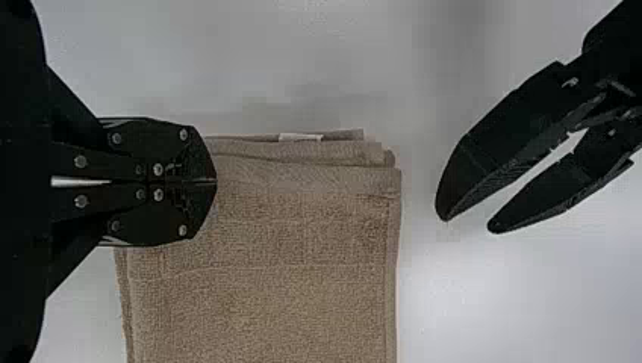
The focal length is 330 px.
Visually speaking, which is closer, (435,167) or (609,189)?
(435,167)

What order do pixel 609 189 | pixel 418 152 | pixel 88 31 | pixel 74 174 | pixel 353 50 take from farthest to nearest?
pixel 609 189
pixel 418 152
pixel 353 50
pixel 88 31
pixel 74 174

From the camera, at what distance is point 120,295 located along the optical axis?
21.3 centimetres

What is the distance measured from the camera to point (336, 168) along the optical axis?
22.4 cm

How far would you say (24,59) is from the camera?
9.2 centimetres

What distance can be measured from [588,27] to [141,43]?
0.349m

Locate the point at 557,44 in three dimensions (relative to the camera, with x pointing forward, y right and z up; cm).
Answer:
(27.4, 19.5, 11.4)

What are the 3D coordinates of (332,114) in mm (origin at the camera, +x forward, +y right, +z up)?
(234, 5, 47)

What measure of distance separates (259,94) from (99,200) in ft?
0.401

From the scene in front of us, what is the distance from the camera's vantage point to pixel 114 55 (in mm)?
188

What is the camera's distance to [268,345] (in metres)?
0.238

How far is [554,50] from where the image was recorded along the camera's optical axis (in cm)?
27.4

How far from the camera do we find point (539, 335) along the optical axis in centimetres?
34.9

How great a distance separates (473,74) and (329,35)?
120mm

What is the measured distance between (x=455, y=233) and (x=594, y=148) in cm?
11.8

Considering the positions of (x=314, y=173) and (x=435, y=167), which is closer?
(x=314, y=173)

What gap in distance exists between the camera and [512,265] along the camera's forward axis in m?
0.317
